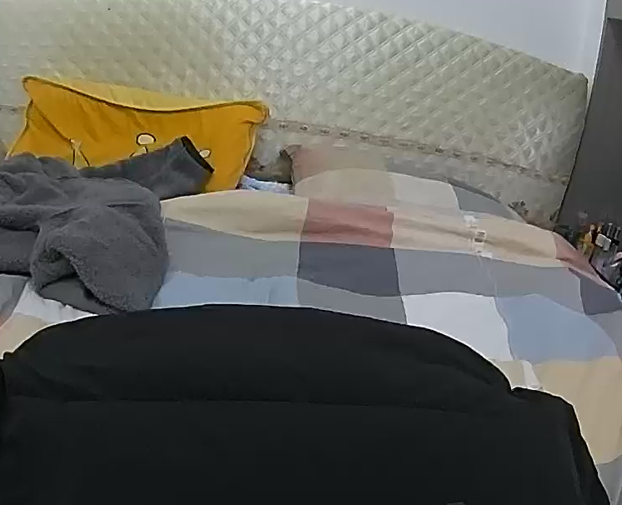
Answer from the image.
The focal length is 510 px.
### At which pixel can you see the folded black garment, and how far away, in meters?
(258, 502), 0.268 metres

### Camera distance of the crumpled grey fleece garment? Reply in plain English.
The depth at the crumpled grey fleece garment is 0.739 metres.

### Nearer to camera: the point at (49, 189), or the yellow pillow at pixel (131, 131)? Reply in plain English.
Comparing the point at (49, 189) and the yellow pillow at pixel (131, 131), the smaller distance from the camera belongs to the point at (49, 189).

### How much is the distance from the point at (119, 143) to the point at (154, 159)? Reply in plain English.
From the point at (119, 143) to the point at (154, 159) it is 0.143 metres.

### Camera-to-quilted headboard at pixel (298, 68) range? Reply in plain English.
The picture puts the quilted headboard at pixel (298, 68) at a depth of 1.317 metres.

### Tell me the distance between the camera and the point at (79, 414). Reply in plain English.
The point at (79, 414) is at a depth of 0.288 metres.

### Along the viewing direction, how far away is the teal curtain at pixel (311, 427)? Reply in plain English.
I can't answer that: there isn't a teal curtain in the photo.

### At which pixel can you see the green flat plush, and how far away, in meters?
I can't tell, because I don't see any green flat plush.

